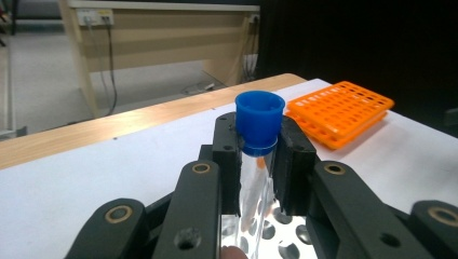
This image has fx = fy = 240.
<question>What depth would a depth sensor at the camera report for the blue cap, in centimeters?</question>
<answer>Roughly 8.8 cm.</answer>
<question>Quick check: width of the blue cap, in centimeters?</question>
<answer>Roughly 1.8 cm.</answer>
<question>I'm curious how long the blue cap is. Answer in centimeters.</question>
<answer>Roughly 2.8 cm.</answer>
